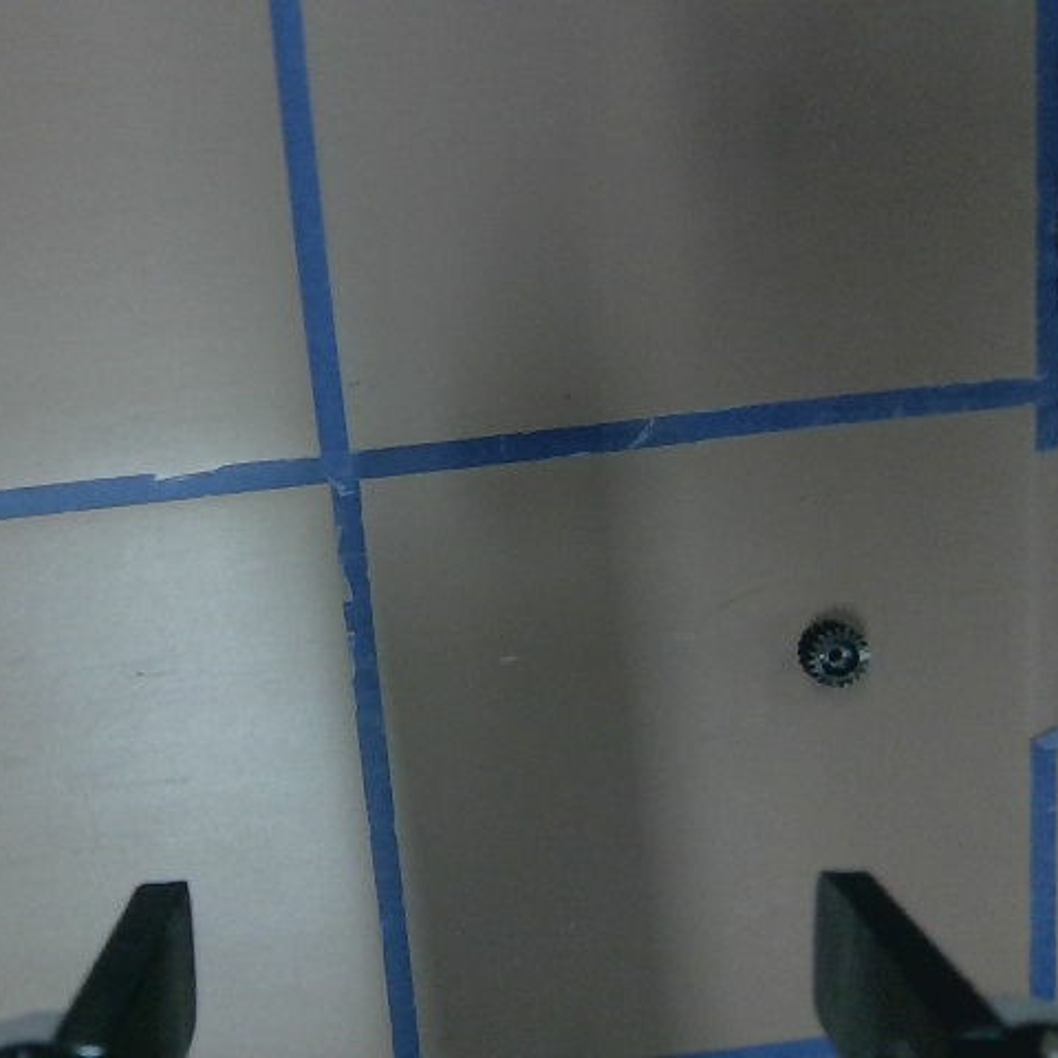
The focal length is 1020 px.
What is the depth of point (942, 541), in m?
0.356
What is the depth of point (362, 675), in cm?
36.3
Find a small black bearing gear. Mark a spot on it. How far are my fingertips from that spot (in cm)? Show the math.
Where the fingertips would meet: at (497, 899), depth ~ 16.0 cm
Small black bearing gear: at (836, 655), depth ~ 36.1 cm
Forward = object depth - fingertip depth = 36.1 - 16.0 = 20.1 cm
Right of the fingertips ~ 13.5 cm
Down from the fingertips ~ -1.4 cm
Distance = sqrt(forward**2 + right**2 + down**2) = sqrt(20.1**2 + 13.5**2 + (-1.4)**2) = 24.3 cm
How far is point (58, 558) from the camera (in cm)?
35.5
